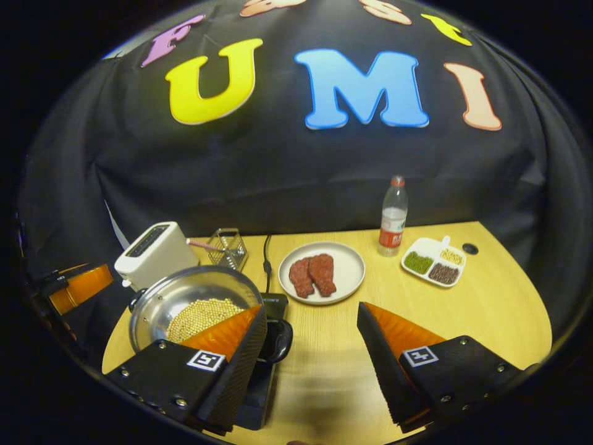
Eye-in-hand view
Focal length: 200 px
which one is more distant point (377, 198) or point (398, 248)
Point (377, 198).
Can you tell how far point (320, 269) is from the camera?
0.45m.
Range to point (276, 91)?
0.42m.
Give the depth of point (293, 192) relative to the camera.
0.58m.
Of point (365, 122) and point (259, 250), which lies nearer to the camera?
Point (365, 122).
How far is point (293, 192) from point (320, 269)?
0.27m.
